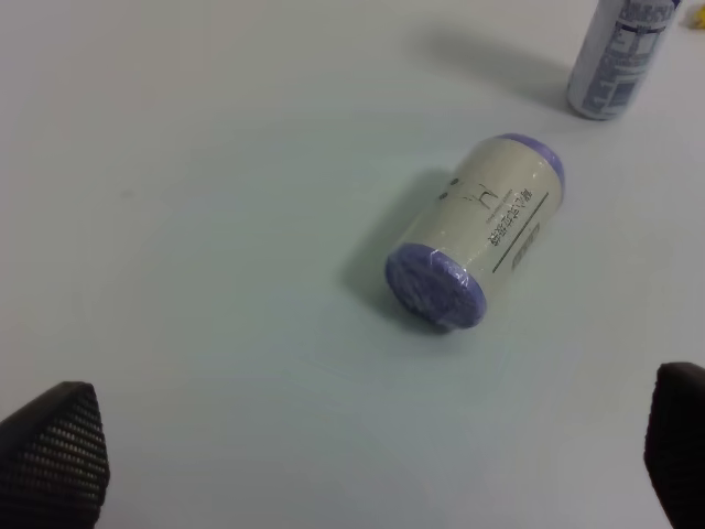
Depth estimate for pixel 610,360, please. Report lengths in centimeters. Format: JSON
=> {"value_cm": 37.9}
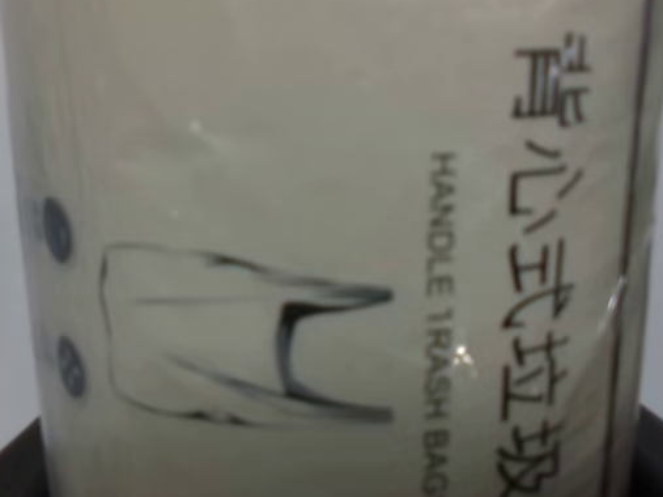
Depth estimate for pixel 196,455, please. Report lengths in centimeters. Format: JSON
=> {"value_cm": 6.2}
